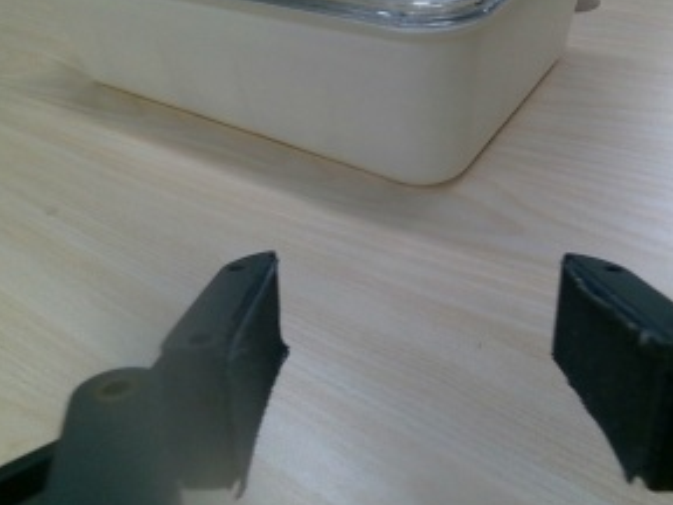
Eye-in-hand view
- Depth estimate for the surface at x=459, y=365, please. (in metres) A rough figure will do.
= 0.17
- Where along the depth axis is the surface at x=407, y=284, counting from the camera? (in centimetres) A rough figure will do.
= 20
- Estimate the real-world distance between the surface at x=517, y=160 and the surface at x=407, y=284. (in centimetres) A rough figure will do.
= 10
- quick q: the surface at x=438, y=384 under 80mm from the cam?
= nope
